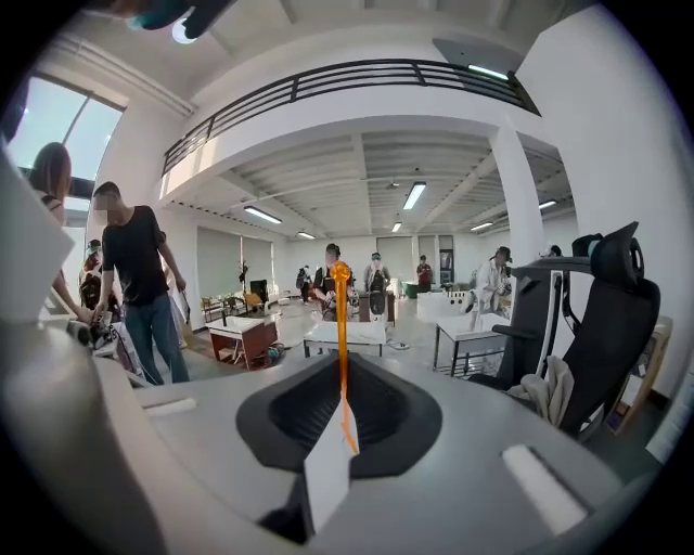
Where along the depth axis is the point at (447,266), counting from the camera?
Looks like 454.0 cm.
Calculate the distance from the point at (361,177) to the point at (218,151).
My estimate is 195.9 cm.
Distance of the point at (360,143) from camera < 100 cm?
no
